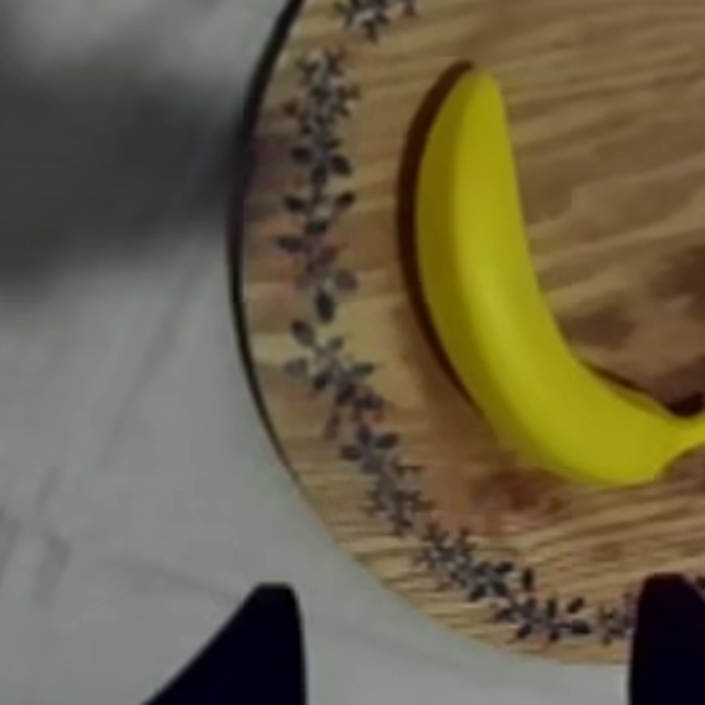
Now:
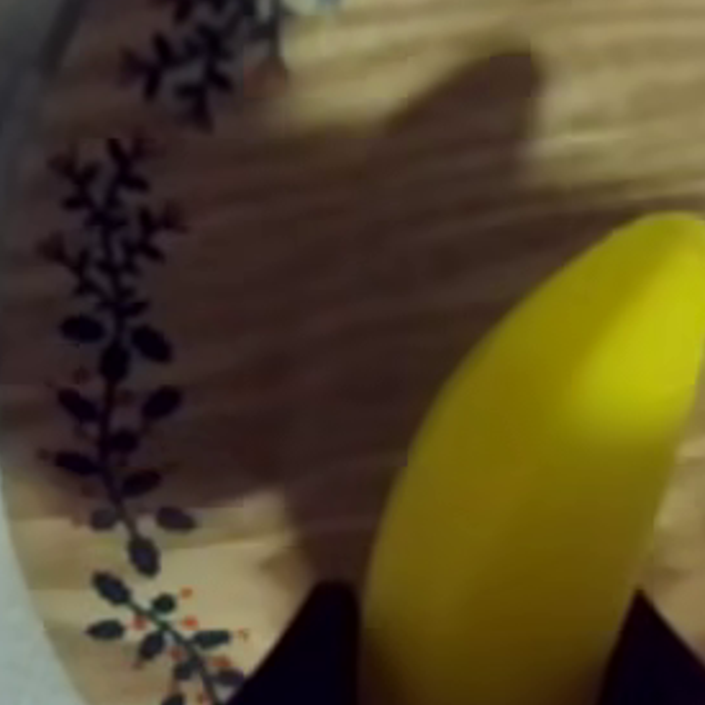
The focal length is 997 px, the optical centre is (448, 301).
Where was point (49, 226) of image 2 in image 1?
[284, 97]
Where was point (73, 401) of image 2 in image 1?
[292, 202]
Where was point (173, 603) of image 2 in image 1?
[340, 343]
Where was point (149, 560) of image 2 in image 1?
[328, 310]
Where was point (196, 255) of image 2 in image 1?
[364, 114]
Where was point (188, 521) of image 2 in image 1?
[353, 282]
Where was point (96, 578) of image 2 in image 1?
[293, 325]
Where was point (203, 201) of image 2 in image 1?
[369, 84]
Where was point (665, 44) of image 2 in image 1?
[597, 4]
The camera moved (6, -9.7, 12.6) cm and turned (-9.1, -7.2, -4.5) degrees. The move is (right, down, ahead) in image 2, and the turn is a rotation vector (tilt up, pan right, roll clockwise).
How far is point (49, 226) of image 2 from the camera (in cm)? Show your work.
In image 1: (284, 97)
Lens distortion: too large to triangulate
Depth by eye ≈ 15.6 cm
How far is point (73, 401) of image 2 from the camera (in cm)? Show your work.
In image 1: (292, 202)
Lens distortion: too large to triangulate
Depth by eye ≈ 16.7 cm
